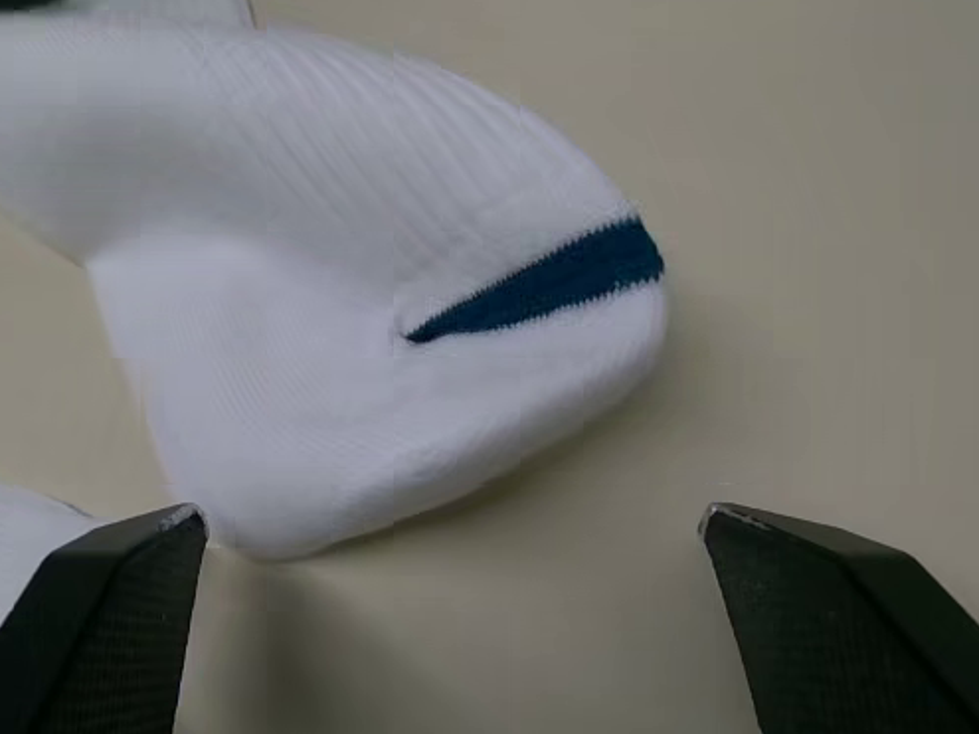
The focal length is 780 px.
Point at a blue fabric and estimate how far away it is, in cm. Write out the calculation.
Pixel: (616, 256)
Edge pixels: (417, 327), (653, 245)
Size in pixels = sqrt((653 - 417)^2 + (327 - 245)^2) = 250 px
Real size ≈ 3.3 cm
Distance = focal length * real size / size in pixels = 780 * 3.3 / 250 = 10.3 cm
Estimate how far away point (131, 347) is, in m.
0.130
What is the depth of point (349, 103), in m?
0.111
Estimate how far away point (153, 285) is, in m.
0.132
